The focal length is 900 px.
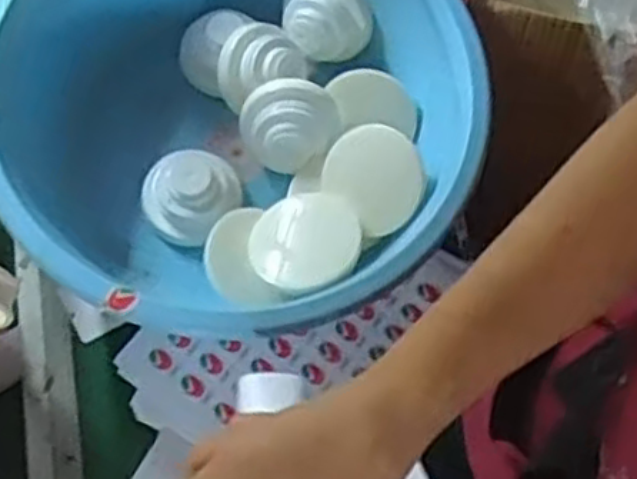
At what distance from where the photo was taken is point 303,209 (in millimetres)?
693

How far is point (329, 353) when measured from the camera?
2.366 ft

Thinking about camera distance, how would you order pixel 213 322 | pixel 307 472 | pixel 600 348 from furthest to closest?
pixel 213 322 > pixel 600 348 > pixel 307 472

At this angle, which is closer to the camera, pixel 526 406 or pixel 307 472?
pixel 307 472

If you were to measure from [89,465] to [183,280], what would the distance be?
159mm

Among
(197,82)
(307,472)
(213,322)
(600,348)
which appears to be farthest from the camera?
(197,82)

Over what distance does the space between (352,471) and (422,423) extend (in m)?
0.04

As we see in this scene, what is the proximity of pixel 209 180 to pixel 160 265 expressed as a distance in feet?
0.28

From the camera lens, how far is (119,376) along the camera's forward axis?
2.298 ft

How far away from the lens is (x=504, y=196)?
2.751 ft

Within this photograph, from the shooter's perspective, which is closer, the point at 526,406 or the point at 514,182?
the point at 526,406

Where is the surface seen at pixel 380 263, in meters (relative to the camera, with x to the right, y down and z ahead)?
(0.042, 0.016, 0.625)

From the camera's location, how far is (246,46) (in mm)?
741

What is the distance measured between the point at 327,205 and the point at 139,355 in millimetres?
189

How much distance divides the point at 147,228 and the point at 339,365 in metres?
0.19

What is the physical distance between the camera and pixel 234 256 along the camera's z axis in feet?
2.22

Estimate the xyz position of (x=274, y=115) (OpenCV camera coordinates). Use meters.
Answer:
(-0.034, -0.098, 0.708)

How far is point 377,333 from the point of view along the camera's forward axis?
738mm

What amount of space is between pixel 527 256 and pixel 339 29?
40.5cm

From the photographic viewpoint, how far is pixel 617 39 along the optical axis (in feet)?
2.50

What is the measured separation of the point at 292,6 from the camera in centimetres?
75.7

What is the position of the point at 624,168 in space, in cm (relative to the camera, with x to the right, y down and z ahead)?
(13.2, -3.1, 39.6)

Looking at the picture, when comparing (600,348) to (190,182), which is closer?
(600,348)
